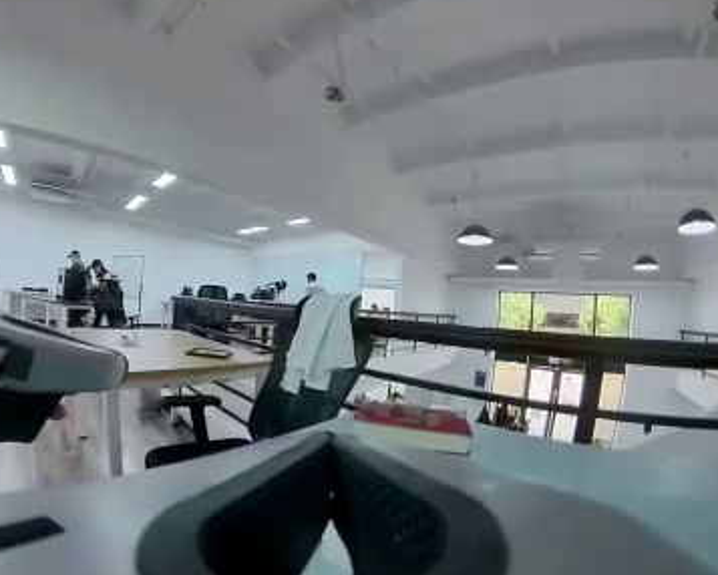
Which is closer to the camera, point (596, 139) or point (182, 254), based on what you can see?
point (596, 139)

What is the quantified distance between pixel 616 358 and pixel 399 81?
3808 mm

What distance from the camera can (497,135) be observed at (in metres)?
4.16

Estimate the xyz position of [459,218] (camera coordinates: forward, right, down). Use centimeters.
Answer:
(650.2, 223.5, -153.6)

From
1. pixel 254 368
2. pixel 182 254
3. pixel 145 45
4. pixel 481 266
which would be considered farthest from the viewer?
pixel 481 266

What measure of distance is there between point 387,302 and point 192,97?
182.41 inches

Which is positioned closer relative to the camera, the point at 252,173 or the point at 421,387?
the point at 421,387

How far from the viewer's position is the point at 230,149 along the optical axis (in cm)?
290.8

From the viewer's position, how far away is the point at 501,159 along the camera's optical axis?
4.57 meters

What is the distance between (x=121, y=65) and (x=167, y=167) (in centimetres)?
104.9

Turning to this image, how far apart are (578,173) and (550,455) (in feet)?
18.38

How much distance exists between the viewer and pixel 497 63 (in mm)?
2855

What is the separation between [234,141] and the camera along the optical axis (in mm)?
2930

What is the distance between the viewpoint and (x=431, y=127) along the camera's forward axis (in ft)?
13.82

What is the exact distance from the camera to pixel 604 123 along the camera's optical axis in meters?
3.34

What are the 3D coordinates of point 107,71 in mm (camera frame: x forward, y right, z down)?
(1762, -2106, -1859)

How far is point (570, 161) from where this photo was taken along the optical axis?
13.730 ft

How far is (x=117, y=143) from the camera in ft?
6.49

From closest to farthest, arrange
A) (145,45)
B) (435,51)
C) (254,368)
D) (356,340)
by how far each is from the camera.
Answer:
(356,340) < (254,368) < (145,45) < (435,51)

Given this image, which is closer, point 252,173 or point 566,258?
point 252,173

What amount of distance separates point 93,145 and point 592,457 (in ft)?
11.02

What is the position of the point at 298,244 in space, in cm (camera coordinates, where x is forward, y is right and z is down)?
(600.0, -121.5, -87.6)

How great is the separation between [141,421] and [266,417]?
171.6 centimetres
